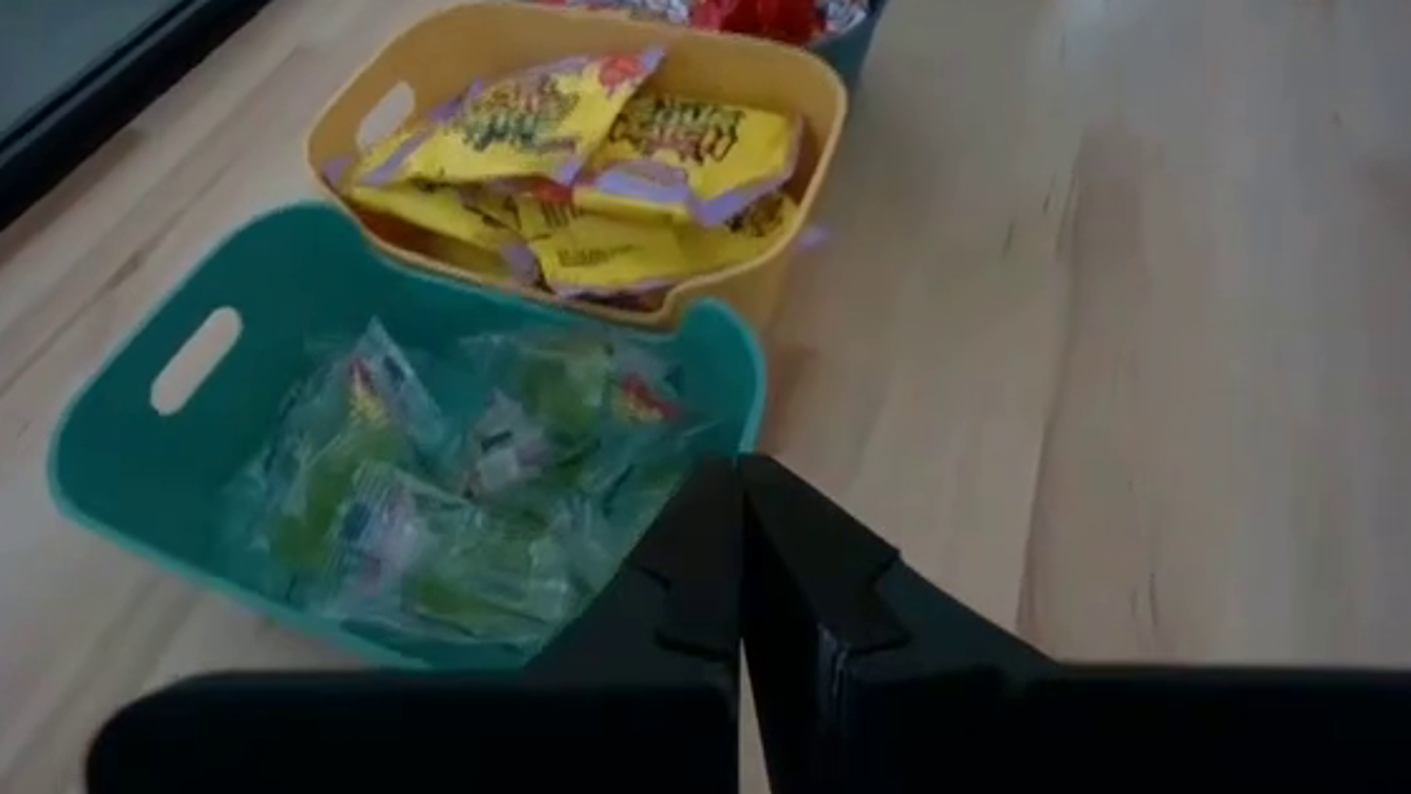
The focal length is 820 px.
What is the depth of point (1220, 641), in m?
0.199
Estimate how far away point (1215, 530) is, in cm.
21.6
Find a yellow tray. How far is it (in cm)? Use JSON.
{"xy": [487, 39], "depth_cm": 28.3}
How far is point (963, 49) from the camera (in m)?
0.349
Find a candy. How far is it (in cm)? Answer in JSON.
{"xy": [527, 122], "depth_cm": 24.9}
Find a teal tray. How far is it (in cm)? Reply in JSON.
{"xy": [147, 462], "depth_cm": 20.8}
